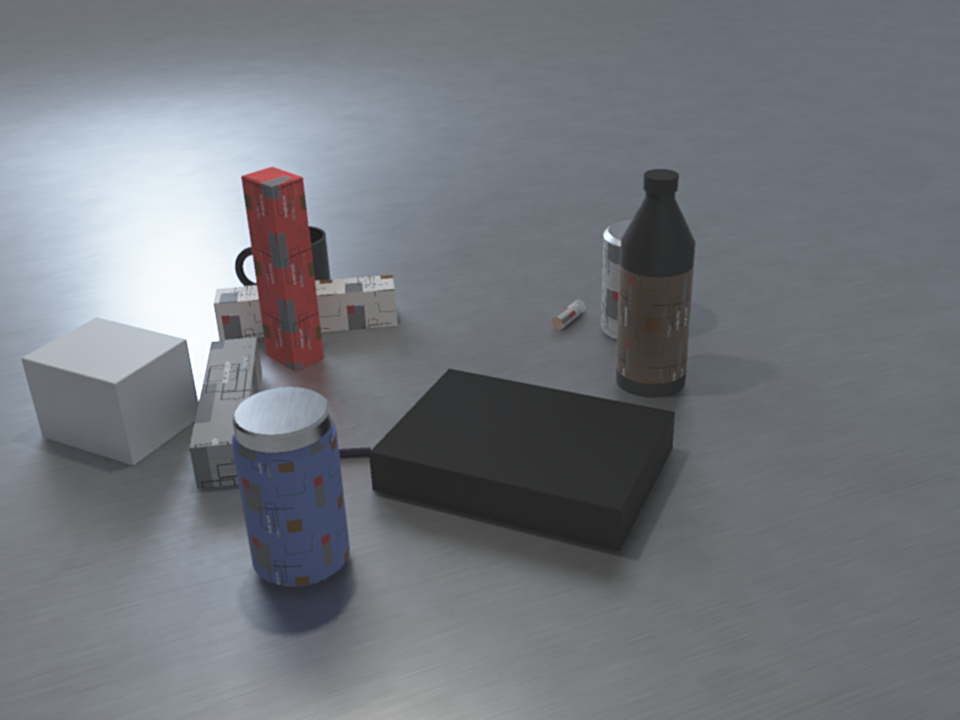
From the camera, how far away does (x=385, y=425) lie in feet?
3.12

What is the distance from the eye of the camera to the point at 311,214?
1431 millimetres

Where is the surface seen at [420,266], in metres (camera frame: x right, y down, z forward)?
(-0.071, -0.112, 1.264)

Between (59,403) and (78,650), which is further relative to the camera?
(59,403)

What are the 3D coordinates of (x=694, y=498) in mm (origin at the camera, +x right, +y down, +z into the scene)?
(171, 110, 839)

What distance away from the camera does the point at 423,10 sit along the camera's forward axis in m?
2.72

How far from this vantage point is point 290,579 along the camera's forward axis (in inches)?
29.53

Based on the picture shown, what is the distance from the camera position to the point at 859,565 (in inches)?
30.00

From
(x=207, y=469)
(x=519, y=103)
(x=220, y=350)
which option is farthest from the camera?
(x=519, y=103)

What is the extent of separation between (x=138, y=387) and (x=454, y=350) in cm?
32.1

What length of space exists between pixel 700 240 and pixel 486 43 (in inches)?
47.54

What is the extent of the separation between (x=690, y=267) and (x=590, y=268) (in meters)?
0.32

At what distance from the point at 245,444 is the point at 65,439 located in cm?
31.0

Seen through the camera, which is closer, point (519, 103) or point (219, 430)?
point (219, 430)

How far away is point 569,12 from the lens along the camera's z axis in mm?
2635

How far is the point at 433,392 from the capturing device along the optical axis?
0.92 meters

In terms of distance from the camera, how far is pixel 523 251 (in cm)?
129.4

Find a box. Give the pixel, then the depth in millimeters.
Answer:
(113, 389), 870 millimeters
